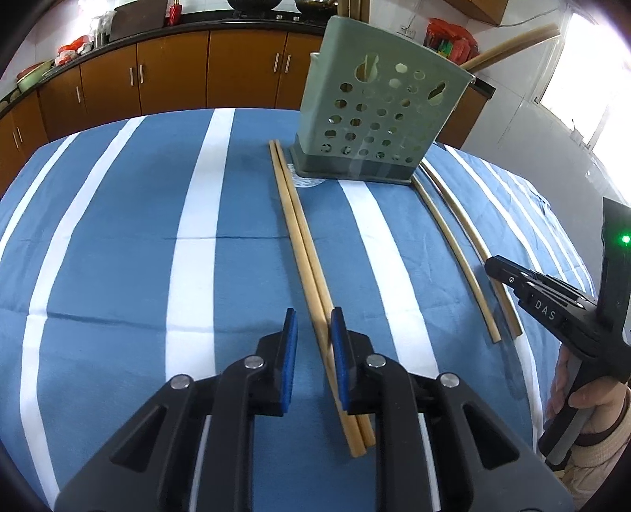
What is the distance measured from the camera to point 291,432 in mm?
97

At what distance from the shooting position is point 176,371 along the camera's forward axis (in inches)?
3.97

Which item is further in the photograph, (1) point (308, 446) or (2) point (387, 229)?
(2) point (387, 229)

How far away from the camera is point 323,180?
21.5 centimetres

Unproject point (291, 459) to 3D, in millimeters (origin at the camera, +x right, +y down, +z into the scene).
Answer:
(-12, 100, 89)

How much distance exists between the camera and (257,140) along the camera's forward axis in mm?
234

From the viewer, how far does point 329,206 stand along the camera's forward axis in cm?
19.5

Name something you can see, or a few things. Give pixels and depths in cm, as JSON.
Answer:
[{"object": "green perforated utensil holder", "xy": [379, 118], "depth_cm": 17.4}]

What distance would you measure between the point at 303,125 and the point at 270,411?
20.9 cm

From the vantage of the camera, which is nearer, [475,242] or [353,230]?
[353,230]

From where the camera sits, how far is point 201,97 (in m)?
0.971

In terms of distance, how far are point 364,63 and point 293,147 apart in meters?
0.119

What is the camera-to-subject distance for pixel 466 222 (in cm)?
23.0

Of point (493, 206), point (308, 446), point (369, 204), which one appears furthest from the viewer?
point (493, 206)

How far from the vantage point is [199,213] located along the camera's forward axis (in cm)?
16.2

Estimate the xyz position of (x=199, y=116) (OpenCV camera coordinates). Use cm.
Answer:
(-14.9, -18.1, 24.8)

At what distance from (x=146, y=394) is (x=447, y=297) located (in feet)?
0.692

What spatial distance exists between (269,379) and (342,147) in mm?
189
